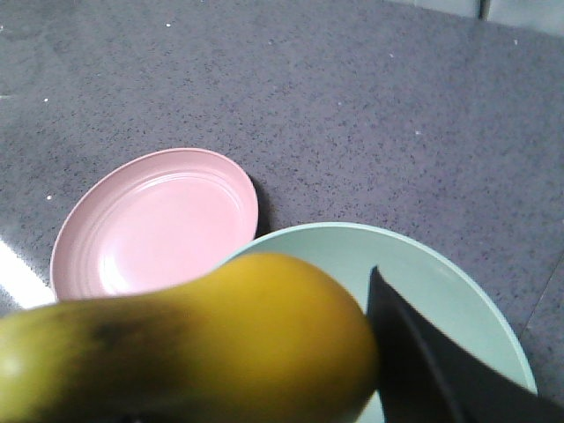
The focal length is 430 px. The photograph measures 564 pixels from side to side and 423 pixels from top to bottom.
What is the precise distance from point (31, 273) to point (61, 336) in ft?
1.407

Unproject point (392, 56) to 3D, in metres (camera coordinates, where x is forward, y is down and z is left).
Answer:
(0.510, -0.169, -0.132)

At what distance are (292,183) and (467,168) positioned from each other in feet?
0.530

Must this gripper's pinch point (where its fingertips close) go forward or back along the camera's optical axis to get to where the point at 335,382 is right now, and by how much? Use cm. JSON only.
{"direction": "back", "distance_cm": 4.1}

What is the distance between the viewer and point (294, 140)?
462 millimetres

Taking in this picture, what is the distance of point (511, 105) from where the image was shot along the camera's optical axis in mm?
430

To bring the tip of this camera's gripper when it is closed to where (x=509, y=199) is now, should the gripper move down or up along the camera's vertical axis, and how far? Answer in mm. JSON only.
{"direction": "up", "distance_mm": 33}

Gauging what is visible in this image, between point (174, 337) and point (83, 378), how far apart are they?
1.4cm

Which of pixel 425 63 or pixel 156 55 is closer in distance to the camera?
pixel 425 63

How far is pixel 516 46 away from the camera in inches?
18.80

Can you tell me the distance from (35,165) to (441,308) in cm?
48.8

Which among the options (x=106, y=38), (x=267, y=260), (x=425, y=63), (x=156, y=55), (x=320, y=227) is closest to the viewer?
(x=267, y=260)

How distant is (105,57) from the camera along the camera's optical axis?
2.117 ft

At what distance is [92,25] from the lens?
0.714 meters

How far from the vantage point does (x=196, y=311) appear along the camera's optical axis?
0.242ft

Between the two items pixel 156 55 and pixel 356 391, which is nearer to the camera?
pixel 356 391

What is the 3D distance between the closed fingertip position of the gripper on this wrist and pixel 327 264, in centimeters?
18.6

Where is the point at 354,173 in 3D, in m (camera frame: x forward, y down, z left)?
(0.419, -0.027, -0.073)

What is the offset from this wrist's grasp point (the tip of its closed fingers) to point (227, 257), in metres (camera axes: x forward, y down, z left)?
(0.161, 0.004, 0.036)

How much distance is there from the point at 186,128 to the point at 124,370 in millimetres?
471

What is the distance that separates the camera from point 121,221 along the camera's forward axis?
44.1 centimetres

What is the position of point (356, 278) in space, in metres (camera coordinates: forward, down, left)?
(0.301, 0.054, -0.053)

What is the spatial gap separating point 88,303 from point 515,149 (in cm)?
41.4

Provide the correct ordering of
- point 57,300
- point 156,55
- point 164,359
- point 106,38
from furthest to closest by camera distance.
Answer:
1. point 106,38
2. point 156,55
3. point 57,300
4. point 164,359

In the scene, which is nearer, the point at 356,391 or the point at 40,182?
the point at 356,391

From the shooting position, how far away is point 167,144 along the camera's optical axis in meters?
0.501

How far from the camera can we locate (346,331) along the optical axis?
0.086 m
